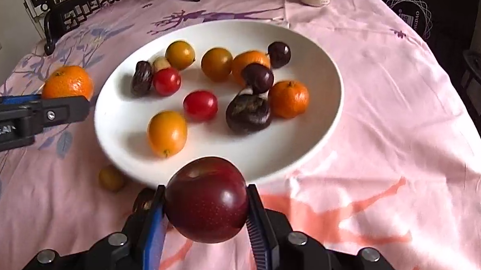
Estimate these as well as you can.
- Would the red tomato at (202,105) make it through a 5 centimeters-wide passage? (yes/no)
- Yes
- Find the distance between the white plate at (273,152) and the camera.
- Approx. 20.5 centimeters
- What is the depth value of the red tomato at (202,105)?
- Approx. 22.9 centimeters
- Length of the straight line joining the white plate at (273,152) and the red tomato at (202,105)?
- Approx. 7.8 centimeters
